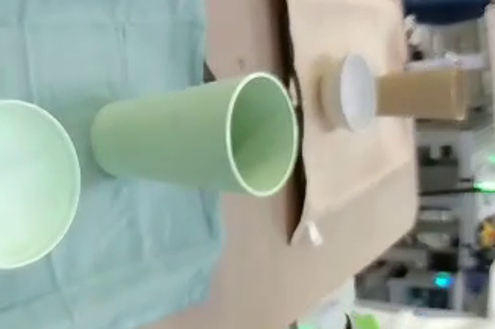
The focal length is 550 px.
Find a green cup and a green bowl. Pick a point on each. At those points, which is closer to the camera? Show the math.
Green cup: at (223, 134), depth: about 36.2 cm
Green bowl: at (5, 172), depth: about 40.0 cm
Comparison: 36.2 < 40.0
Closer: green cup
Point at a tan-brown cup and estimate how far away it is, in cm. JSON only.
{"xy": [425, 93], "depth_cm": 76.4}
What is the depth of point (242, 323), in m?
0.663
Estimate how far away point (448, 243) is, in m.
2.400
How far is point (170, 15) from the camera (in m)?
0.535
